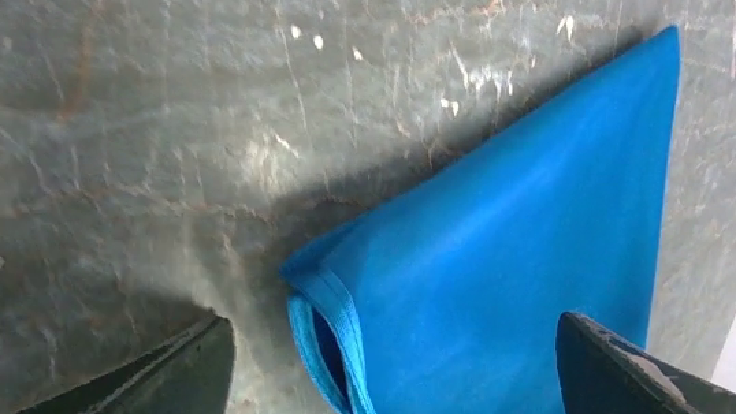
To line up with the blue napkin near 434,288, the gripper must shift right.
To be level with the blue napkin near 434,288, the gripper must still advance 4 cm.
